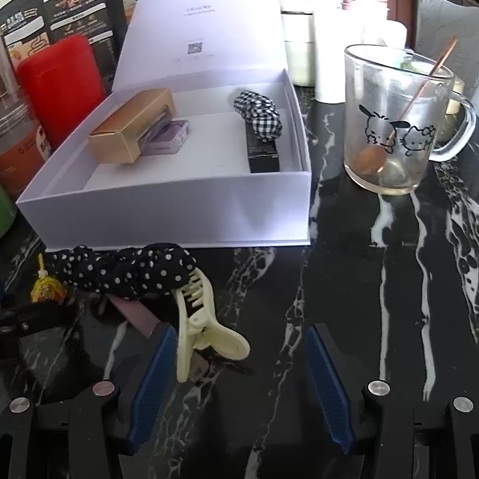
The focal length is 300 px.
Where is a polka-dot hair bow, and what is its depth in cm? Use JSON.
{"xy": [159, 267], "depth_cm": 15.3}
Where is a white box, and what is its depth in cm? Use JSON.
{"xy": [205, 30], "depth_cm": 31.3}
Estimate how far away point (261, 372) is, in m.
0.15
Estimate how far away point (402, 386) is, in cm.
13.1
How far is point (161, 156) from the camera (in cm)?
29.3
